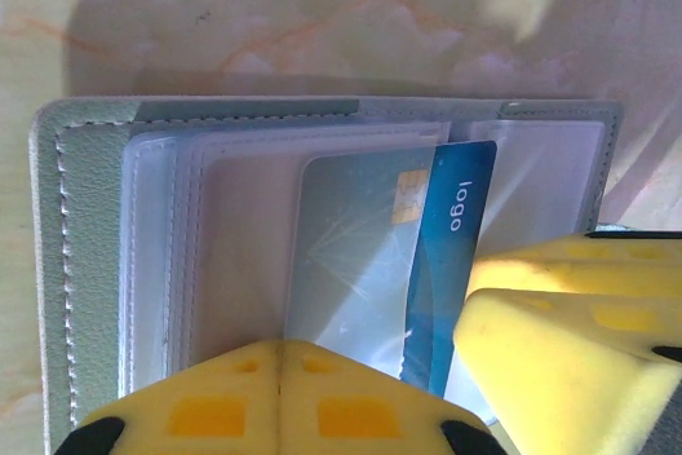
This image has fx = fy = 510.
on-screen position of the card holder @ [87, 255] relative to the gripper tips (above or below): above
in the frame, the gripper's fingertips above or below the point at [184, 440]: above
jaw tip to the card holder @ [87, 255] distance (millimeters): 40
